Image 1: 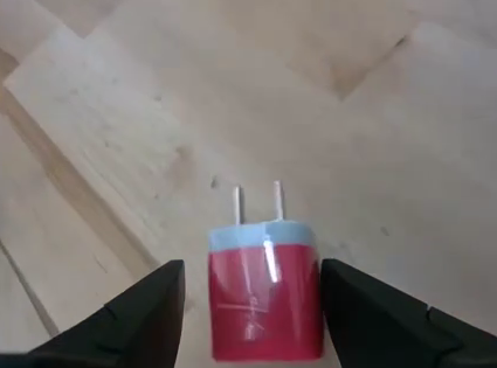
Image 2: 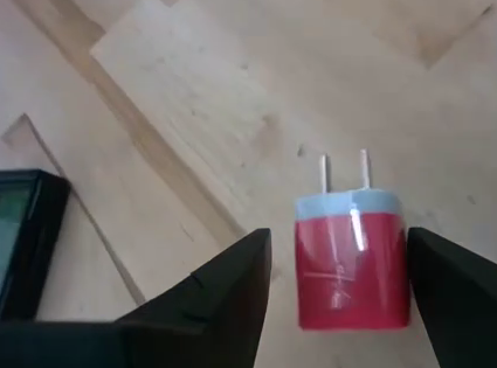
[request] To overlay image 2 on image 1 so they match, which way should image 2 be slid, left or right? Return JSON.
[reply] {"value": "left"}
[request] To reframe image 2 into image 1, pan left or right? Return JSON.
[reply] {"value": "right"}
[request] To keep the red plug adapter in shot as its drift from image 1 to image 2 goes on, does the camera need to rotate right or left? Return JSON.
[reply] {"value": "right"}
